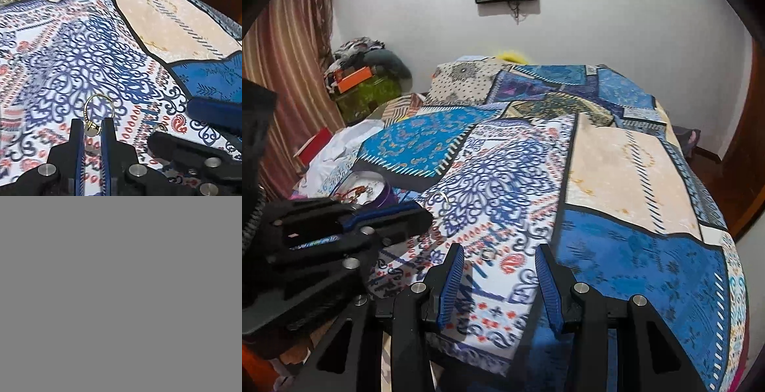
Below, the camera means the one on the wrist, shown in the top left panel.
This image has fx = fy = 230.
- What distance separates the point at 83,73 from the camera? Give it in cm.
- It's about 17.9 cm away.
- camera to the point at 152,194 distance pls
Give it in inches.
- Approximately 2.9 in.
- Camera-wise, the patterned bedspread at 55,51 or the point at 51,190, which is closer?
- I'd say the point at 51,190.
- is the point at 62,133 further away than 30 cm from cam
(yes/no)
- no
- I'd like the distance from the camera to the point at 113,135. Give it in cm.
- I'd say 11.2 cm.
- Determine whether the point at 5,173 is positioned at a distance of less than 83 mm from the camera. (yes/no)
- no
